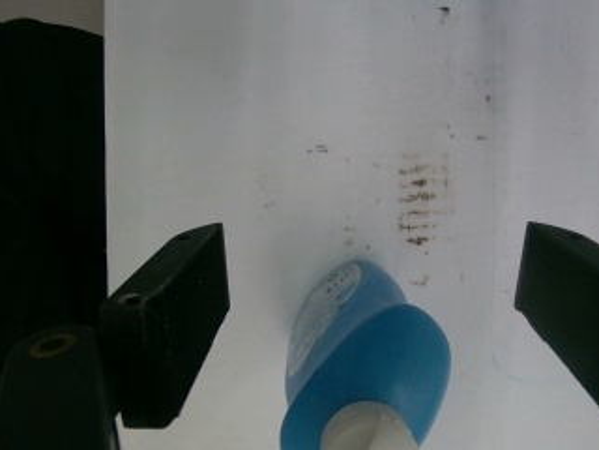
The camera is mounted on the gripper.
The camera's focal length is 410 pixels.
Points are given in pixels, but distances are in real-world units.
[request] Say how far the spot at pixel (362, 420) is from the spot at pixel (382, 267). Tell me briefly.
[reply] Close to 192 mm.
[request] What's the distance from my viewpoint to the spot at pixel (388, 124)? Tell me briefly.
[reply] Close to 310 mm.
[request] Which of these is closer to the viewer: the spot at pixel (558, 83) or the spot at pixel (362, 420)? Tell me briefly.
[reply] Should be the spot at pixel (362, 420).
